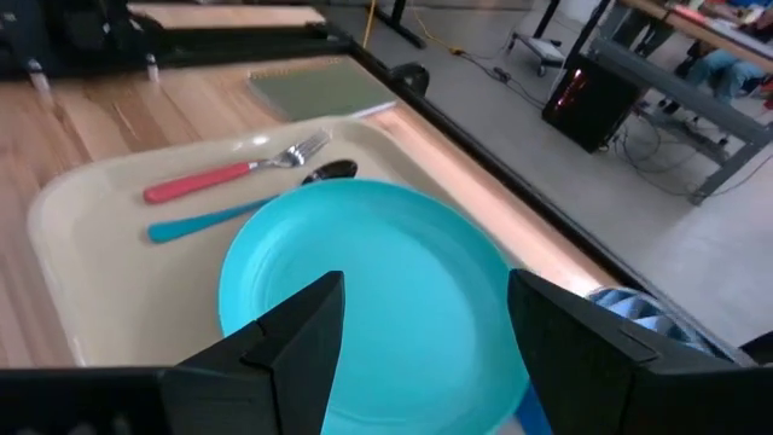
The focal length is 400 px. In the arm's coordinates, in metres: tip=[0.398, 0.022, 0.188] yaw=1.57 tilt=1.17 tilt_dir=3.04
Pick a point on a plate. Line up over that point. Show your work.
Plate: at (433, 380)
Spot straight below the gripper: below the image
Error right in the image: about 0.068 m
Error up in the image: about 0.066 m
Image right, in the arm's axes = (cos(yaw), sin(yaw)) = (cos(1.57), sin(1.57)) = (0.001, 1.000)
Image up, in the arm's axes = (-sin(yaw), cos(yaw)) = (-1.000, 0.001)
Move = error right * image right + error up * image up = 0.068 * (0.001, 1.000) + 0.066 * (-1.000, 0.001) = (-0.066, 0.068) m
Goal = tip + move = (0.398, 0.022) + (-0.066, 0.068) = (0.332, 0.090) m
Length of the move = sqrt((-0.066)^2 + 0.068^2) = 0.095 m
Already lined up (within 0.02 m)? 0.095 >= 0.02, so no
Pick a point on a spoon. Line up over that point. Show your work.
Spoon: at (170, 230)
Spot straight below the gripper: below the image
Error right in the image: about -0.160 m
Error up in the image: about 0.163 m
Image right, in the arm's axes = (cos(yaw), sin(yaw)) = (cos(1.57), sin(1.57)) = (0.001, 1.000)
Image up, in the arm's axes = (-sin(yaw), cos(yaw)) = (-1.000, 0.001)
Move = error right * image right + error up * image up = -0.160 * (0.001, 1.000) + 0.163 * (-1.000, 0.001) = (-0.163, -0.160) m
Goal = tip + move = (0.398, 0.022) + (-0.163, -0.160) = (0.235, -0.138) m
Length of the move = sqrt((-0.163)^2 + (-0.160)^2) = 0.228 m
Already lined up (within 0.02 m)? 0.228 >= 0.02, so no
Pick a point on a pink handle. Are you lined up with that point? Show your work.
Pink handle: at (167, 191)
Spot straight below the gripper: below the image
Error right in the image: about -0.177 m
Error up in the image: about 0.203 m
Image right, in the arm's axes = (cos(yaw), sin(yaw)) = (cos(1.57), sin(1.57)) = (0.001, 1.000)
Image up, in the arm's axes = (-sin(yaw), cos(yaw)) = (-1.000, 0.001)
Move = error right * image right + error up * image up = -0.177 * (0.001, 1.000) + 0.203 * (-1.000, 0.001) = (-0.203, -0.177) m
Goal = tip + move = (0.398, 0.022) + (-0.203, -0.177) = (0.195, -0.155) m
Length of the move = sqrt((-0.203)^2 + (-0.177)^2) = 0.269 m
Lined up (within 0.02 m)? 0.269 >= 0.02, so no
